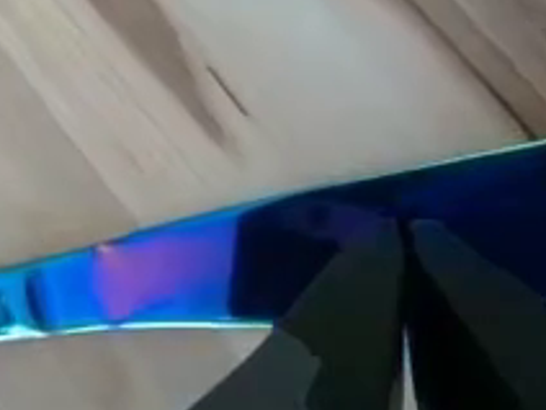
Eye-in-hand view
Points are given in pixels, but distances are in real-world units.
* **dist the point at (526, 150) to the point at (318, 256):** 3 centimetres
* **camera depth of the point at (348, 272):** 9 centimetres
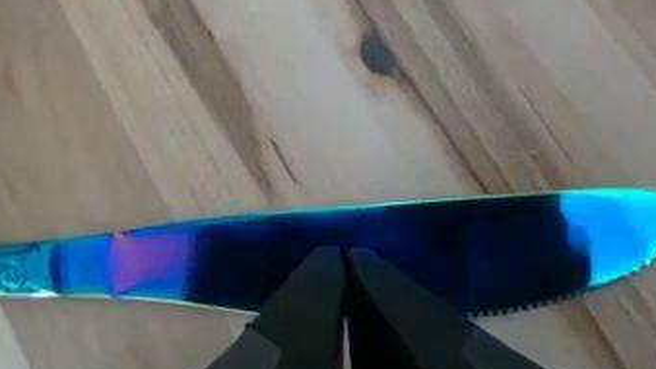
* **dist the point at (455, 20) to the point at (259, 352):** 7 centimetres
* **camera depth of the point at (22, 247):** 13 centimetres
